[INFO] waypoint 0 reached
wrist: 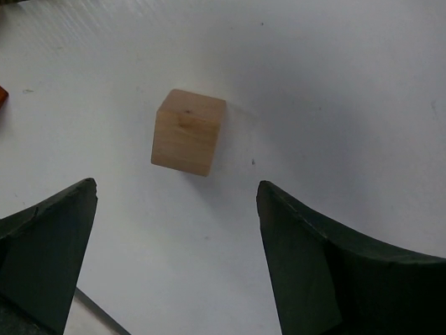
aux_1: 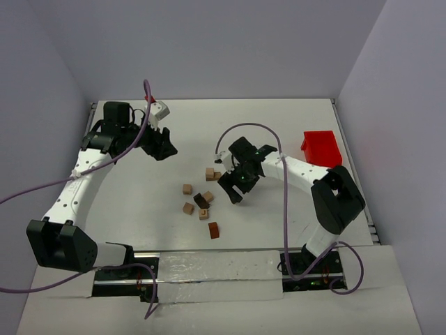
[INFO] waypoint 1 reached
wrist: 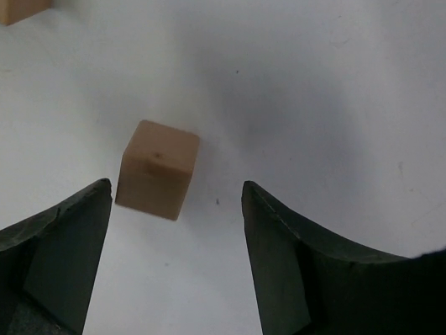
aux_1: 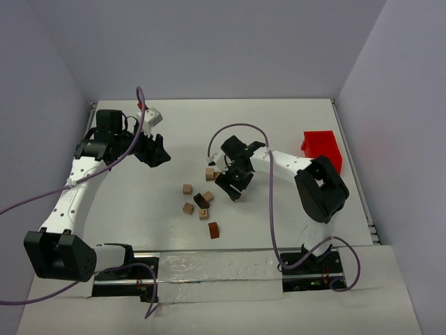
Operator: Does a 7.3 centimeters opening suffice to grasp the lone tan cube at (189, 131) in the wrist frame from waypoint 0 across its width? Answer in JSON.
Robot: {"result": true}
